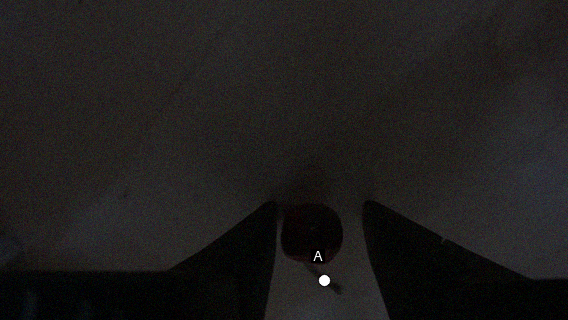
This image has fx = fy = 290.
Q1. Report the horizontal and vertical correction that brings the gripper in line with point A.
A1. right by 6 mm, down by 35 mm

